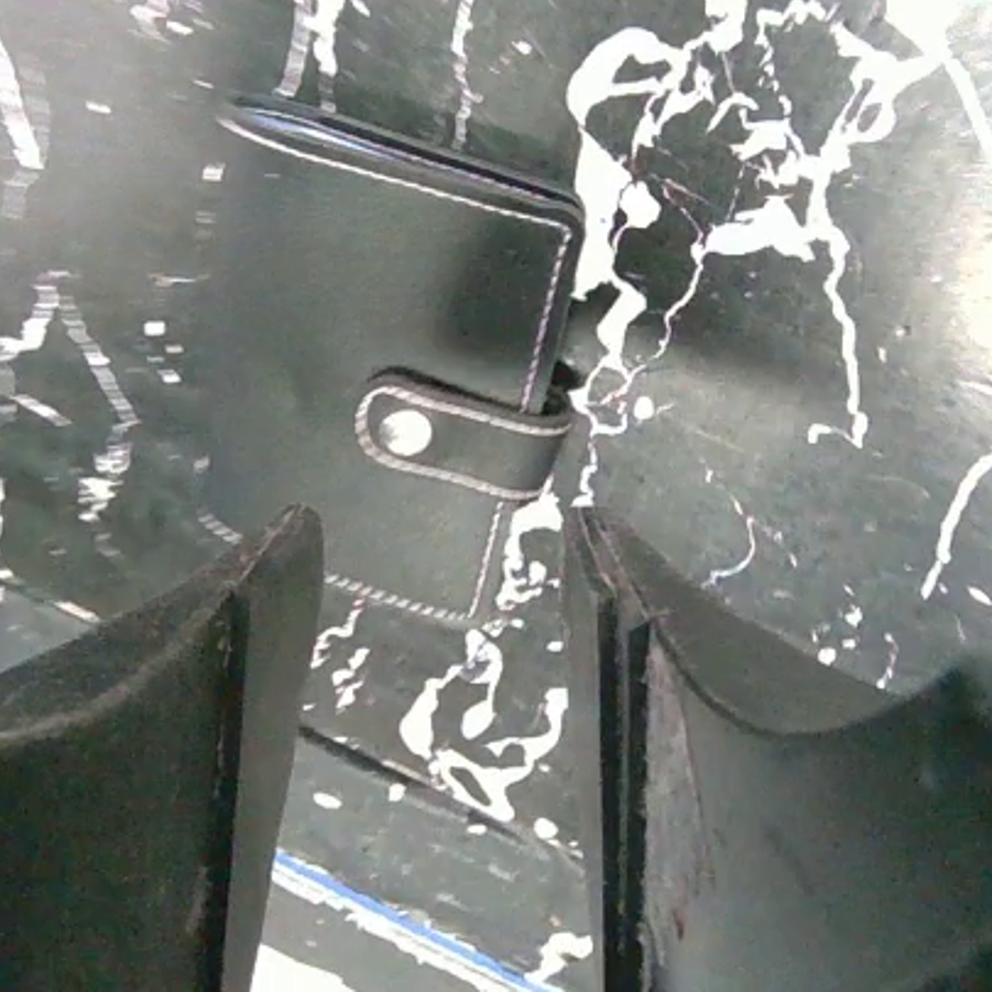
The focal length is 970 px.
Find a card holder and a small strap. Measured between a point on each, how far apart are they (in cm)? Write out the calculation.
Card holder: pixel (388, 292), depth ≈ 18.8 cm
Small strap: pixel (427, 429), depth ≈ 19.4 cm
Offset across the image ≈ 2.8 cm
Depth offset = 19.4 − 18.8 = 0.6 cm
Total distance = √(offset across the image² + depth offset²) = √(2.8² + 0.6²) = 2.9 cm
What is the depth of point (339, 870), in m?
0.325
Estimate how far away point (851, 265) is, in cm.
17.6
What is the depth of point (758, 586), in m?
0.216
